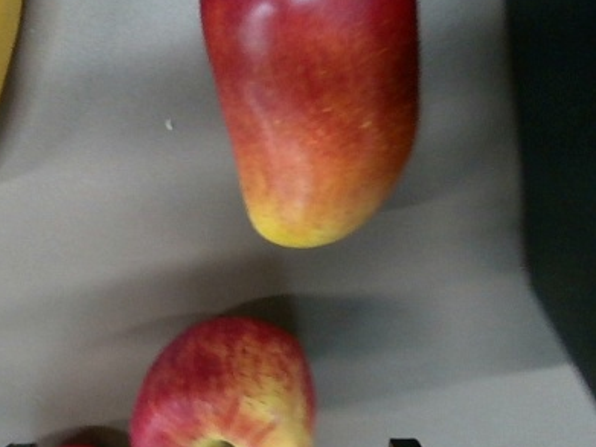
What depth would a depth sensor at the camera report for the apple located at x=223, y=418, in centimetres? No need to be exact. 20
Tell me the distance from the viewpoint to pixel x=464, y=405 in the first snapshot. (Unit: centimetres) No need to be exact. 28
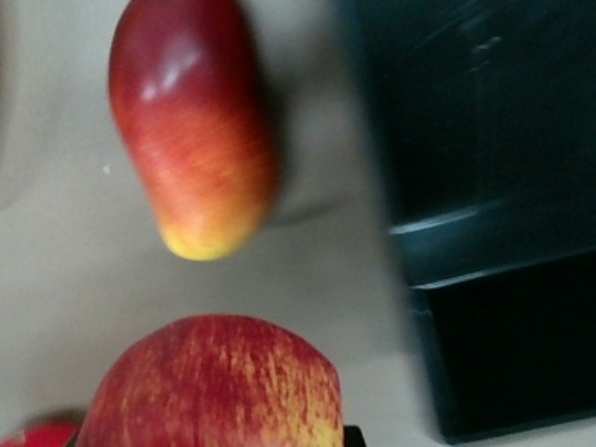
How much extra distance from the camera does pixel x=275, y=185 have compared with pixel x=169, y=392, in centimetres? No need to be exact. 13
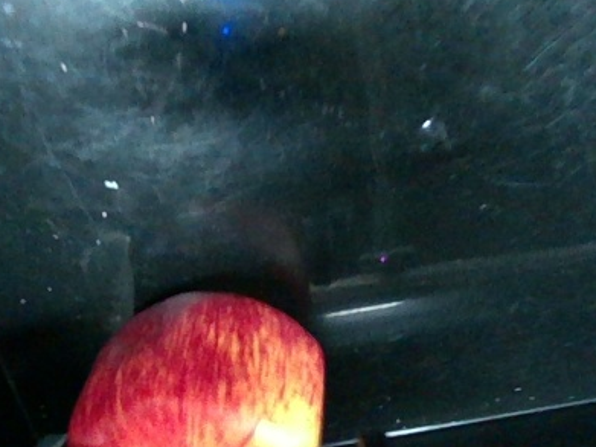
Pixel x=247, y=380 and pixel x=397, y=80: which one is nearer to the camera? pixel x=247, y=380
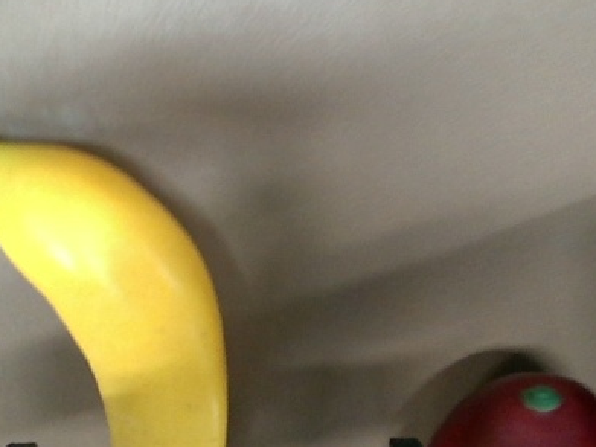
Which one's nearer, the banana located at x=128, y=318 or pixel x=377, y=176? banana located at x=128, y=318
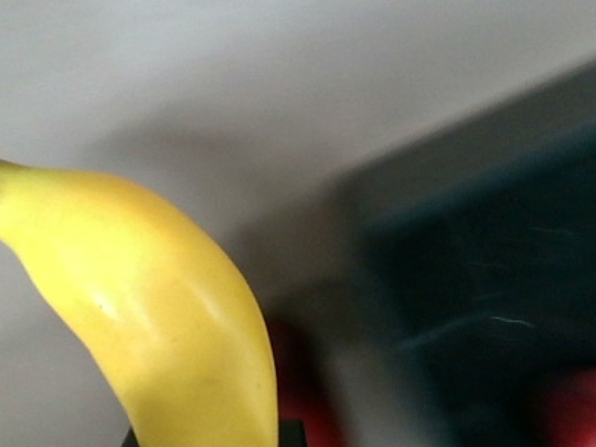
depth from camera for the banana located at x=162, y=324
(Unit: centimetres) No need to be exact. 12
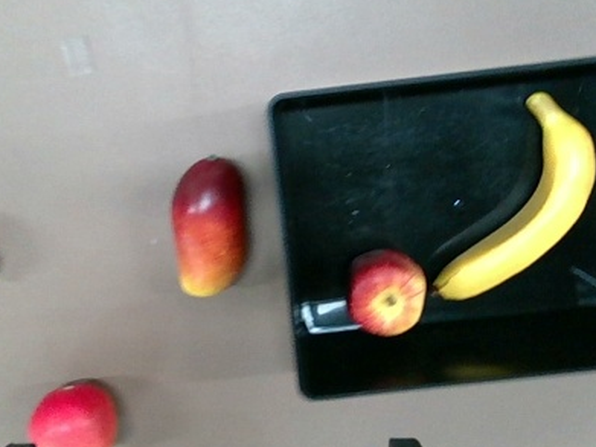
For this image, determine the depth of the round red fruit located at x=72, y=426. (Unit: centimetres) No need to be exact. 51
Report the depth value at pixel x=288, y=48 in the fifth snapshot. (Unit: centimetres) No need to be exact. 26
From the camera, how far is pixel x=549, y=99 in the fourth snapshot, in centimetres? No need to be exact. 17
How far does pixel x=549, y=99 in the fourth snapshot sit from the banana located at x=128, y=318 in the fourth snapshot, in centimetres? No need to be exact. 13
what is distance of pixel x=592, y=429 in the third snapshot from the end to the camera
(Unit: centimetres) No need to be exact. 16
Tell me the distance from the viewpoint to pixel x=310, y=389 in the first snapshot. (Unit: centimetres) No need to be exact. 23
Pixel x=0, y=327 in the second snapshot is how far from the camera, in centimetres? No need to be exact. 32
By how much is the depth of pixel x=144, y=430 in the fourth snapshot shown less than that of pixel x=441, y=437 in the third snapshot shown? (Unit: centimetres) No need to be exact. 6
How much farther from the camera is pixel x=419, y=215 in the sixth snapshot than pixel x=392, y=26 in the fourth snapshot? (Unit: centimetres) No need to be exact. 38
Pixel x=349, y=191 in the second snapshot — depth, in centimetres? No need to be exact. 29
